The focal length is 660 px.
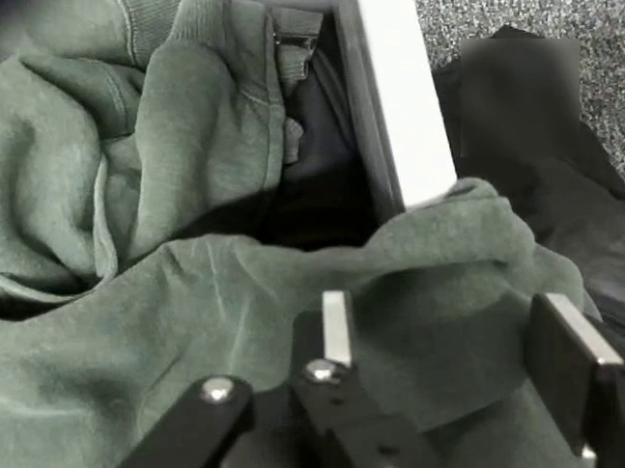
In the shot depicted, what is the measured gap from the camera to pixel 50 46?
341 millimetres

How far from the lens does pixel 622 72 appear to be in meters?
0.89

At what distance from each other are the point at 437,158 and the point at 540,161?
56.3cm

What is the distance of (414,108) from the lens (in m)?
0.18

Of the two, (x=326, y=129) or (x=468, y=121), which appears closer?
(x=326, y=129)

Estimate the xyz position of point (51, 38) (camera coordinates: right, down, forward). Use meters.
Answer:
(-0.134, -0.101, 0.343)

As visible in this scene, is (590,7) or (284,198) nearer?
(284,198)

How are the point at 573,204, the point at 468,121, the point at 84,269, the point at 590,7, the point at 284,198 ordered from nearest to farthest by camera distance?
the point at 84,269 → the point at 284,198 → the point at 573,204 → the point at 468,121 → the point at 590,7

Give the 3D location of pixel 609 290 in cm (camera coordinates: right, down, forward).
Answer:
(29.7, 5.7, 66.0)

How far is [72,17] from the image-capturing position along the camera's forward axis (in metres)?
0.35

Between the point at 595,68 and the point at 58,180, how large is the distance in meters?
0.81

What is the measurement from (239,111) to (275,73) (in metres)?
0.05

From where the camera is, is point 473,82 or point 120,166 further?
point 473,82

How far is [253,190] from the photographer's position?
33.1 cm

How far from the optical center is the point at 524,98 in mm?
777

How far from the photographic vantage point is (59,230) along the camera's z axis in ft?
0.93

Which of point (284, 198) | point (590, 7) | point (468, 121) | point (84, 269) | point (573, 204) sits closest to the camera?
point (84, 269)

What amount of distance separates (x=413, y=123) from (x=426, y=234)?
0.03 m

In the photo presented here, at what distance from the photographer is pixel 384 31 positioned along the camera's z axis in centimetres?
17.8

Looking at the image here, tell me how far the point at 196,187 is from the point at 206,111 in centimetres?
3.8

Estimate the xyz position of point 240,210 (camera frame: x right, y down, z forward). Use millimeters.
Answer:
(-36, -11, 325)

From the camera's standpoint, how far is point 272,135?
34.6 cm

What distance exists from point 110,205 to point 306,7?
23.8 centimetres
